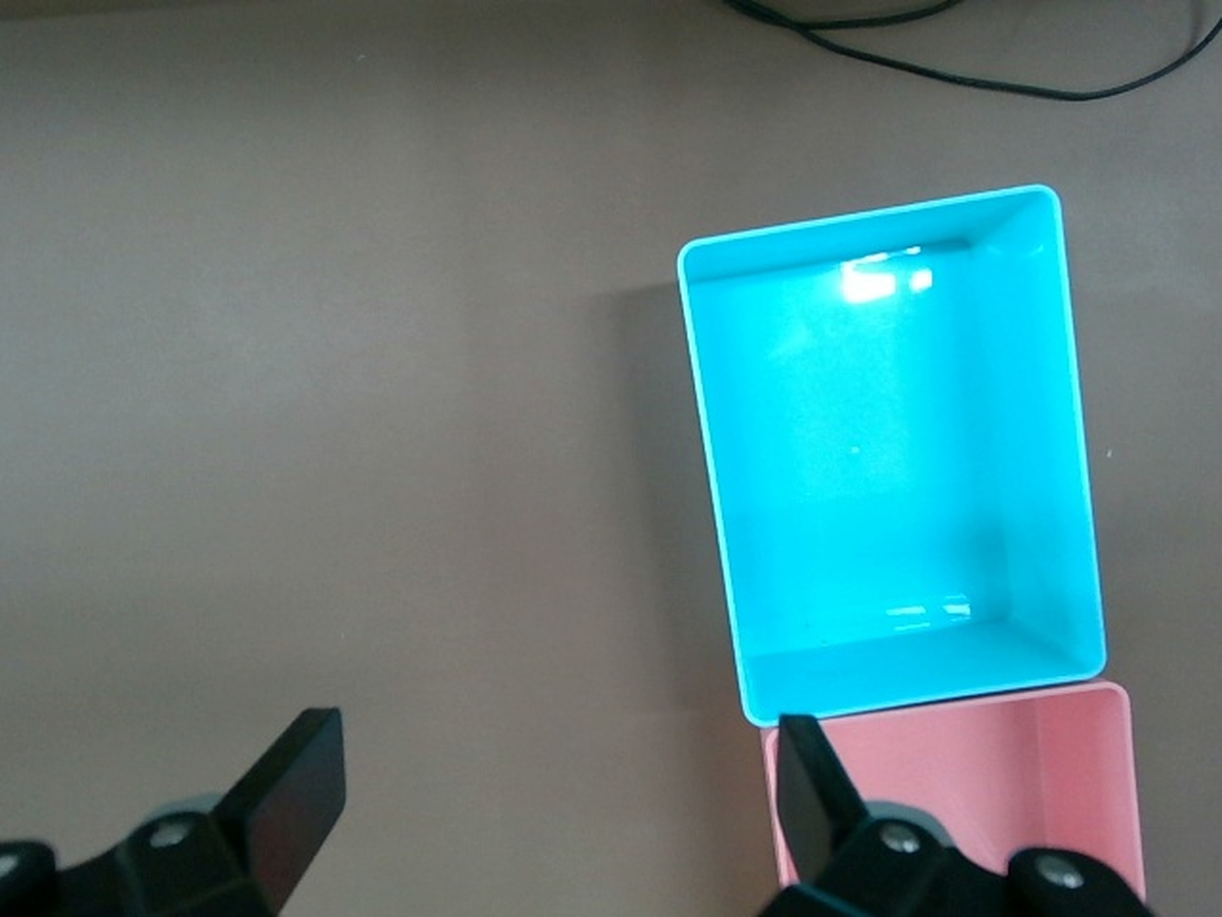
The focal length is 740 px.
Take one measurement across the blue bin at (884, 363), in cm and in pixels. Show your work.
Actual size ~ 24.8 cm
Opposite edges: (713, 483), (1082, 429)
Size in the image = sqrt((1082 - 713)**2 + (483 - 429)**2) = 373 px
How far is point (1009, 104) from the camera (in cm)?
54.5
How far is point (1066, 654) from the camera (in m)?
0.50
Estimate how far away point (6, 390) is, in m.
0.58
